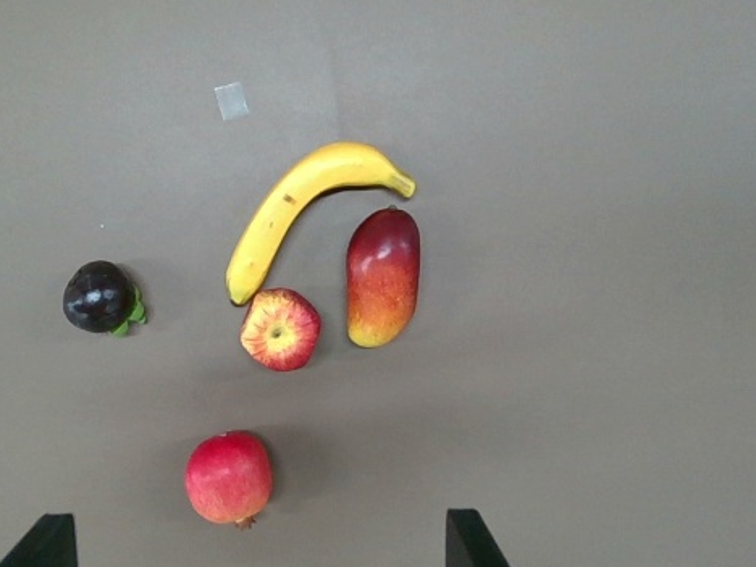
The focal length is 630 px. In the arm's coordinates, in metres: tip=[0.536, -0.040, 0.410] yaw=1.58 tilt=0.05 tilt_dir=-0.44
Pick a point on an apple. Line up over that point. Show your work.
Apple: pixel (280, 328)
Where the gripper would land: (302, 304)
Offset right in the picture ~ -0.019 m
Offset up in the picture ~ -0.019 m
Picture right, in the arm's axes = (cos(yaw), sin(yaw)) = (cos(1.58), sin(1.58)) = (-0.009, 1.000)
Picture up, in the arm's axes = (-sin(yaw), cos(yaw)) = (-1.000, -0.009)
Move = offset right * picture right + offset up * picture up = -0.019 * (-0.009, 1.000) + (-0.019) * (-1.000, -0.009) = (0.019, -0.019) m
Goal = tip + move = (0.536, -0.040) + (0.019, -0.019) = (0.555, -0.059) m
Distance to move = sqrt(0.019**2 + (-0.019)**2) = 0.027 m
Lined up before the move (within 0.02 m)? 0.027 >= 0.02, so no
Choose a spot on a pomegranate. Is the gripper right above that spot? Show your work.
Pomegranate: pixel (226, 467)
Where the gripper would land: (302, 304)
Offset right in the picture ~ -0.067 m
Offset up in the picture ~ -0.139 m
Picture right, in the arm's axes = (cos(yaw), sin(yaw)) = (cos(1.58), sin(1.58)) = (-0.009, 1.000)
Picture up, in the arm's axes = (-sin(yaw), cos(yaw)) = (-1.000, -0.009)
Move = offset right * picture right + offset up * picture up = -0.067 * (-0.009, 1.000) + (-0.139) * (-1.000, -0.009) = (0.140, -0.066) m
Goal = tip + move = (0.536, -0.040) + (0.140, -0.066) = (0.676, -0.106) m
Distance to move = sqrt(0.140**2 + (-0.066)**2) = 0.155 m
Lined up (within 0.02 m)? 0.155 >= 0.02, so no
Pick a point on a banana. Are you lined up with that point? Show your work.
Banana: pixel (344, 163)
Where the gripper would land: (302, 304)
Offset right in the picture ~ 0.037 m
Offset up in the picture ~ 0.118 m
Picture right, in the arm's axes = (cos(yaw), sin(yaw)) = (cos(1.58), sin(1.58)) = (-0.009, 1.000)
Picture up, in the arm's axes = (-sin(yaw), cos(yaw)) = (-1.000, -0.009)
Move = offset right * picture right + offset up * picture up = 0.037 * (-0.009, 1.000) + 0.118 * (-1.000, -0.009) = (-0.118, 0.036) m
Goal = tip + move = (0.536, -0.040) + (-0.118, 0.036) = (0.418, -0.004) m
Distance to move = sqrt((-0.118)**2 + 0.036**2) = 0.123 m
Lined up (within 0.02 m)? 0.123 >= 0.02, so no
